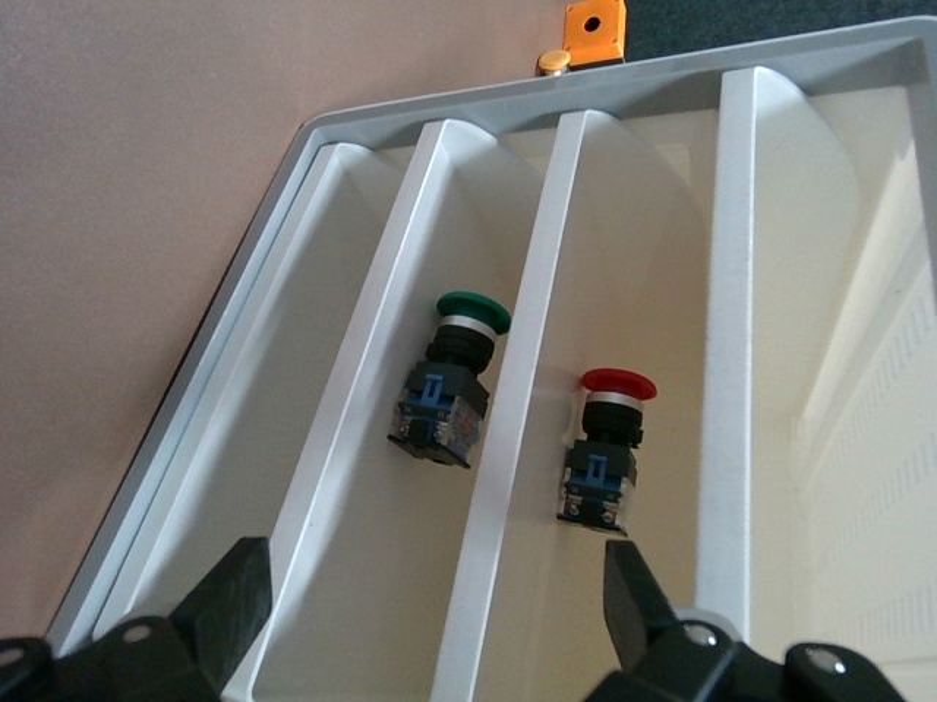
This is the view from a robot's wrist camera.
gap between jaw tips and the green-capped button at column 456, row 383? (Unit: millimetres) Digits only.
102

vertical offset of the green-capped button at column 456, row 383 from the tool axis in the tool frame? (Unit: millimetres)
42 up

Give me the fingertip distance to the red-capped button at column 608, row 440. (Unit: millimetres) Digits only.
139

